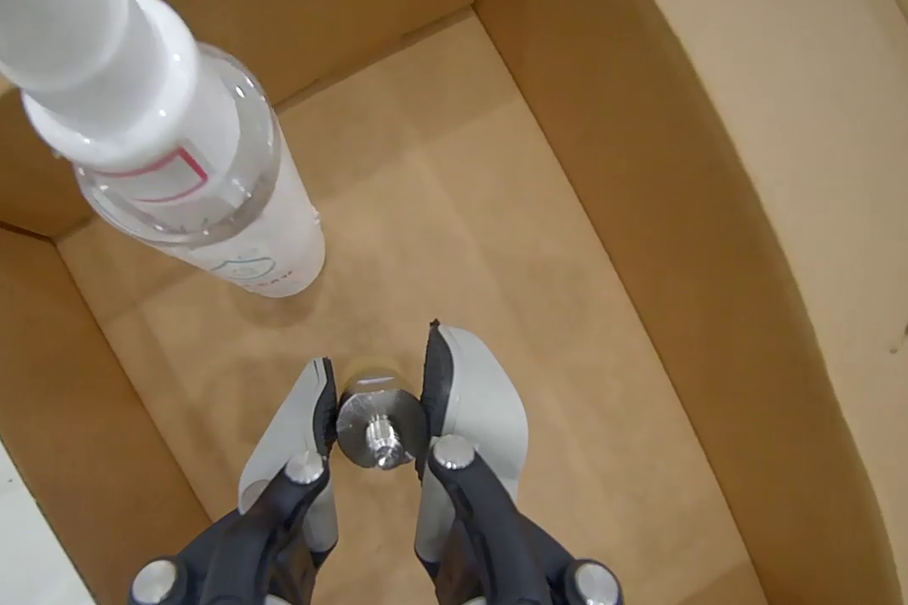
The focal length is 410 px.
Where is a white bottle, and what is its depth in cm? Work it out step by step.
Pixel: (171, 138)
Opposite edges: (60, 153), (196, 43)
Size in pixels = sqrt((196 - 60)^2 + (153 - 43)^2) = 175 px
Actual size ≈ 2.6 cm
Distance from the camera = focal length * actual size / size in pixels = 410 * 2.6 / 175 = 6.1 cm
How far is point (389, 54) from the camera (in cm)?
16.4
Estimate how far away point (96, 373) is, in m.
0.15
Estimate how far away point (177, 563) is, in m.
0.07
